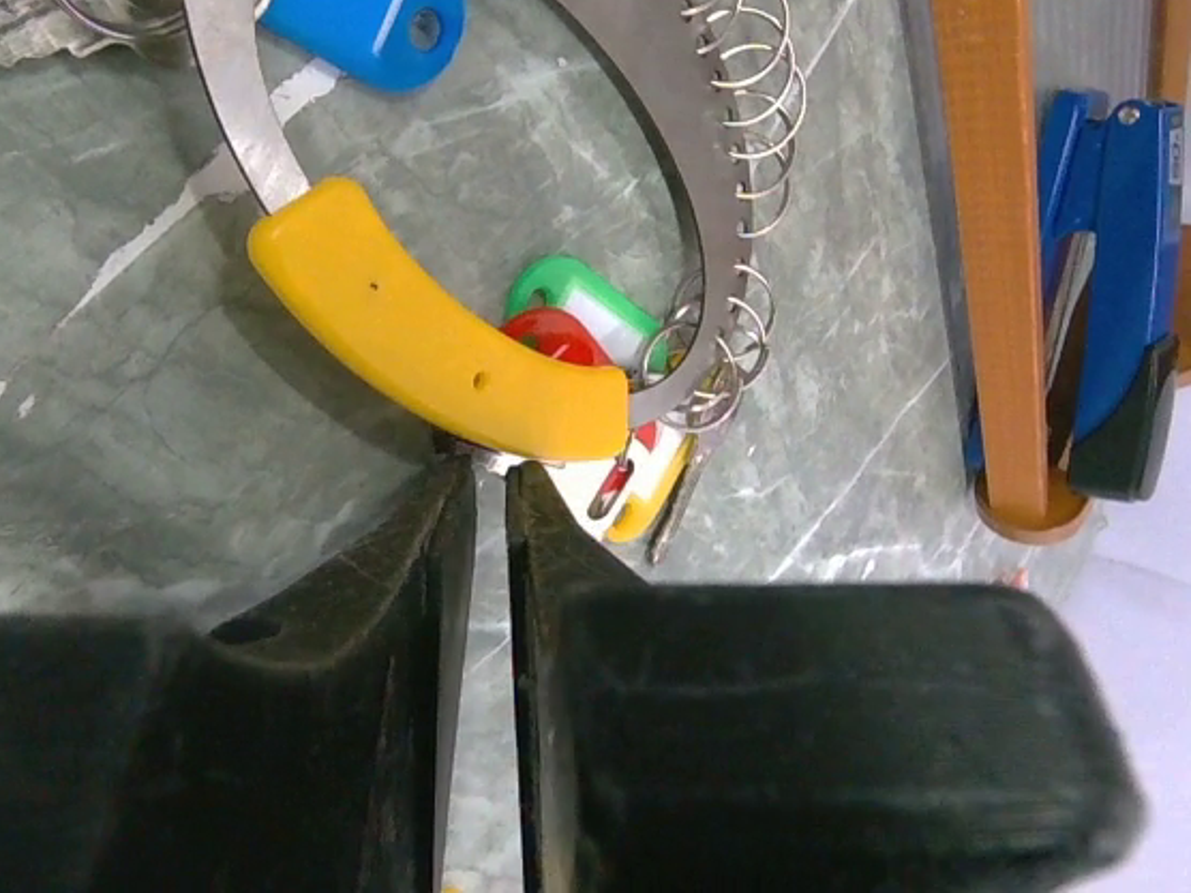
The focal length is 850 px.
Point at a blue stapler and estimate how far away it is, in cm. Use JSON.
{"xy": [1108, 165], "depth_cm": 29.1}
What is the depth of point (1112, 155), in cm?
28.9
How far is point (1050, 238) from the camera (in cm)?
30.9
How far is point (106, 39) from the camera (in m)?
0.10
